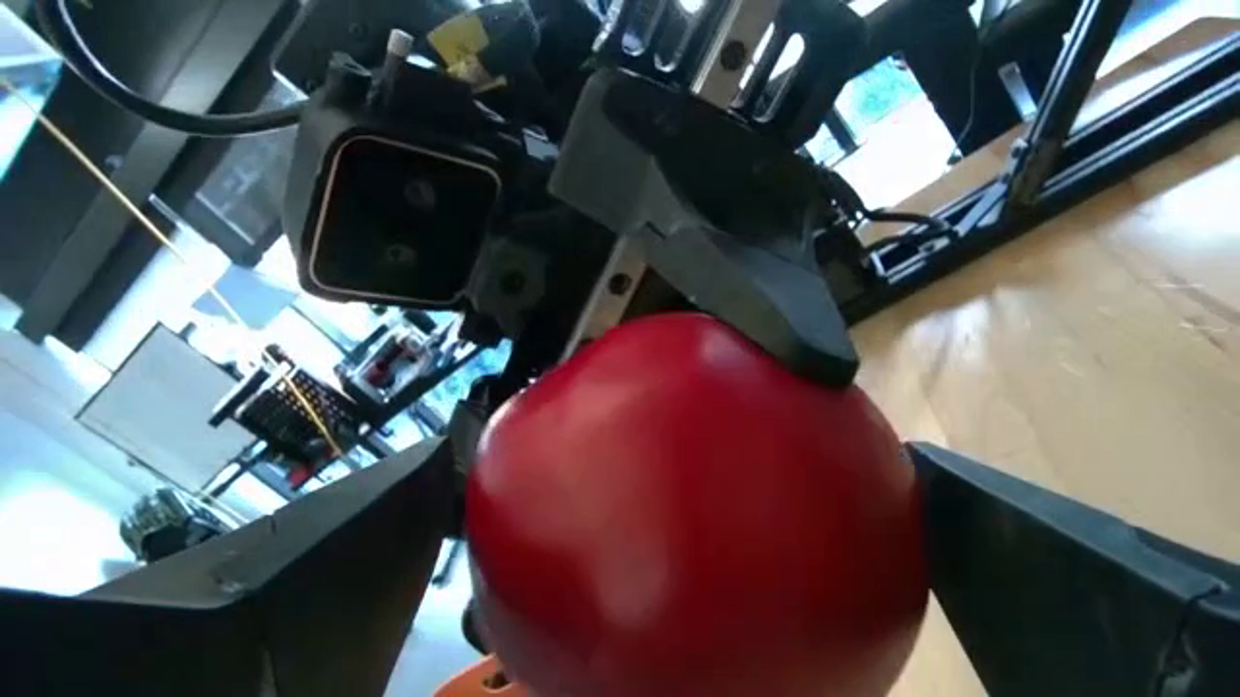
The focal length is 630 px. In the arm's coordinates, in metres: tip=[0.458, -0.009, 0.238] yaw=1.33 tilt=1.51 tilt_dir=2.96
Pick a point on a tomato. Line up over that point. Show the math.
Tomato: pixel (692, 521)
Where the gripper would land: below the image
Offset right in the image: about 0.005 m
Offset up in the image: about -0.026 m (as if seen from straight overhead; perspective puts the point's pixel above the landing spot)
Image right, in the arm's axes = (cos(yaw), sin(yaw)) = (cos(1.33), sin(1.33)) = (0.238, 0.971)
Image up, in the arm's axes = (-sin(yaw), cos(yaw)) = (-0.971, 0.238)
Move = offset right * image right + offset up * image up = 0.005 * (0.238, 0.971) + (-0.026) * (-0.971, 0.238) = (0.026, -0.001) m
Goal = tip + move = (0.458, -0.009) + (0.026, -0.001) = (0.484, -0.010) m
Distance to move = sqrt(0.026^2 + (-0.001)^2) = 0.026 m
Lined up before the move (within 0.02 m)? 0.026 >= 0.02, so no
